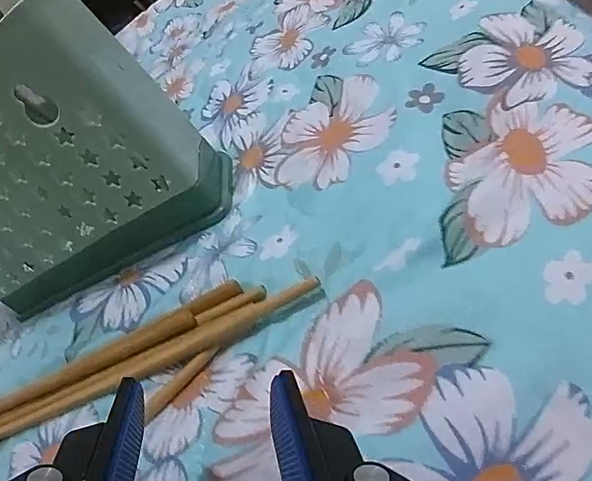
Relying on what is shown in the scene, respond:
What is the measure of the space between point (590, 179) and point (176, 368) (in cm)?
17.3

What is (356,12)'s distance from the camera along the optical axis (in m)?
0.277

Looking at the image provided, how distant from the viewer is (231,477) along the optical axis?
140mm

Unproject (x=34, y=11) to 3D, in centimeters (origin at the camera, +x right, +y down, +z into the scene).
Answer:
(-9.9, -9.5, 15.2)

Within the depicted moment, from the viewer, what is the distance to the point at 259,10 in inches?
14.30

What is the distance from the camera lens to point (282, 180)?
0.732ft

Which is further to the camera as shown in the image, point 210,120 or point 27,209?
point 210,120

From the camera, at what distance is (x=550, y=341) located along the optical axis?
0.117m

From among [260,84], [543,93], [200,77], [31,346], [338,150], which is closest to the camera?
[543,93]

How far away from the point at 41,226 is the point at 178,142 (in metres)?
0.091

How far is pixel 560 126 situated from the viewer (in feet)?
0.509

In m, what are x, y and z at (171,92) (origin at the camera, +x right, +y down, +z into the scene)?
(-0.096, -0.121, 0.359)

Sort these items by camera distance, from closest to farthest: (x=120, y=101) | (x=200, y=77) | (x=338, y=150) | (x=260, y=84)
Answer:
(x=120, y=101)
(x=338, y=150)
(x=260, y=84)
(x=200, y=77)

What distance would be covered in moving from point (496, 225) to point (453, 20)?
138 mm

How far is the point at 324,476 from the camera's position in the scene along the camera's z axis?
7.7 cm

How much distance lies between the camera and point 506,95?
178 mm

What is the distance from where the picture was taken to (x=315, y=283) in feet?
0.569

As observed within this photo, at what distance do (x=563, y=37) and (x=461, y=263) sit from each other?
13.0 centimetres

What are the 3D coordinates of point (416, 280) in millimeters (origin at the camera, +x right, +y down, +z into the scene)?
(39, 12, 150)

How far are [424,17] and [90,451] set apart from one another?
0.258 metres

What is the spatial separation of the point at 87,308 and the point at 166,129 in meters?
0.105

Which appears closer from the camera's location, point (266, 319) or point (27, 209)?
point (266, 319)

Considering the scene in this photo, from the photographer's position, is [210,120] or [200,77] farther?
[200,77]
